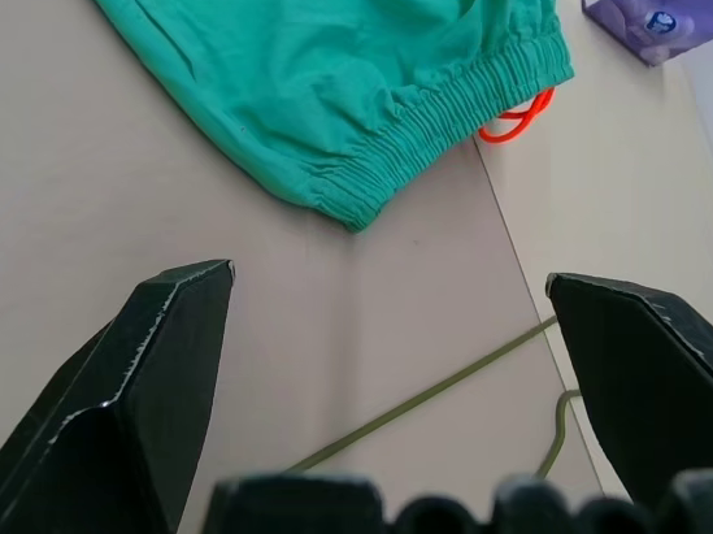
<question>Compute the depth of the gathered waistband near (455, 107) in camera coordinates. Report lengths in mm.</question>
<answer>235 mm, roughly.</answer>
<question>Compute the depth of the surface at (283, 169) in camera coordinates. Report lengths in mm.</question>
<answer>194 mm, roughly.</answer>
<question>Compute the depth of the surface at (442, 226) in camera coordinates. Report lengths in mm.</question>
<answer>260 mm, roughly.</answer>
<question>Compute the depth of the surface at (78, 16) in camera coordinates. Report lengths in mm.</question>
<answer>166 mm, roughly.</answer>
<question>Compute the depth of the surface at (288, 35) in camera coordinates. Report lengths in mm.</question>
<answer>207 mm, roughly.</answer>
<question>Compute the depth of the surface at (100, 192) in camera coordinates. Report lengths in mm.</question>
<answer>159 mm, roughly.</answer>
